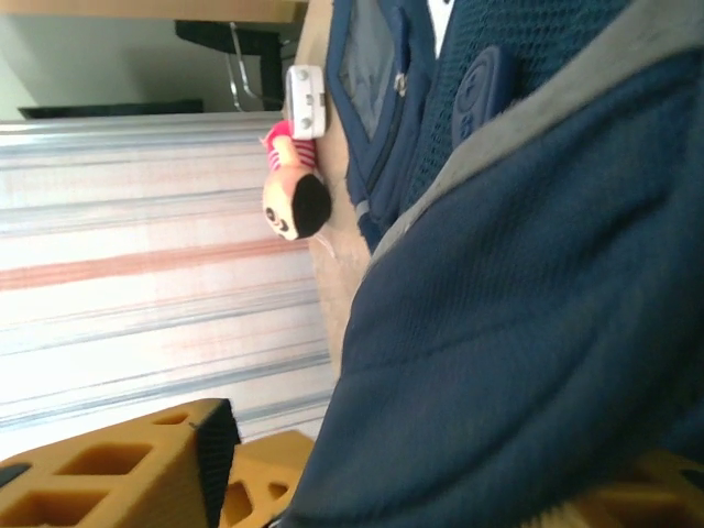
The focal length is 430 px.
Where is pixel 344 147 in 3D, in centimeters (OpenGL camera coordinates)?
(-0.6, 13.9, -53.0)

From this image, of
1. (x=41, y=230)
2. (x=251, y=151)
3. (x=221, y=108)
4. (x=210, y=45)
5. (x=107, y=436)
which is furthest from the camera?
(x=221, y=108)

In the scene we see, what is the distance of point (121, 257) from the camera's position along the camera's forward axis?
74.6cm

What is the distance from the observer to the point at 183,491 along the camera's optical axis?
0.217 feet

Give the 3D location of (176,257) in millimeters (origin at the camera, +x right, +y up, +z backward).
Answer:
(-309, 6, -773)

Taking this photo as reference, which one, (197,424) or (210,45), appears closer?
(197,424)

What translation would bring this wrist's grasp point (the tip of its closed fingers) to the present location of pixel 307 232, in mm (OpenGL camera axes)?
(-60, 75, -521)

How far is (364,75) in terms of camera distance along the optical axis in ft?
0.953

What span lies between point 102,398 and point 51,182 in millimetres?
377

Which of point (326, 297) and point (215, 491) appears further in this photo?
point (326, 297)

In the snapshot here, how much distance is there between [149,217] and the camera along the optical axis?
30.44 inches

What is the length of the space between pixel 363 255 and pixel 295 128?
18.9cm

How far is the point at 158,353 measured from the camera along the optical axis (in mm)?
733

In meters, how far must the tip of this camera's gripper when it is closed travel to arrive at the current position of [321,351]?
0.728

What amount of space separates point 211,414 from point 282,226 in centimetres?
53.0

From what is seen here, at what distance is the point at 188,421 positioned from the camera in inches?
3.09

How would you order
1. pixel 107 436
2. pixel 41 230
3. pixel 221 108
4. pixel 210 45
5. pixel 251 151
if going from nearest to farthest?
pixel 107 436 → pixel 41 230 → pixel 251 151 → pixel 210 45 → pixel 221 108

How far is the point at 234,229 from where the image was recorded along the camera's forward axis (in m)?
0.813

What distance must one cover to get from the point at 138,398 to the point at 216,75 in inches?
105.04

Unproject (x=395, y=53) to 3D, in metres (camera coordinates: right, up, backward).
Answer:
(0.024, 0.109, -0.226)

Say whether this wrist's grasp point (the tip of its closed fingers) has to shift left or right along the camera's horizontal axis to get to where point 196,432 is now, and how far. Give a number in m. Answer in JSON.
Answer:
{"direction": "left", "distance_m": 0.027}

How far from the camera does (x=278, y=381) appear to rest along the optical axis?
0.777 metres

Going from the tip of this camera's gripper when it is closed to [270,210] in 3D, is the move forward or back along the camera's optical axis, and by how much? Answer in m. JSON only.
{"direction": "forward", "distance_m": 0.503}

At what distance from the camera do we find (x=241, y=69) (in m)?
2.769

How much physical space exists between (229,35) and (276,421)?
2437 millimetres

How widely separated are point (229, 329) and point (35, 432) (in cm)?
32.3

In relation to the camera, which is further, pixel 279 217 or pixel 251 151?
pixel 251 151
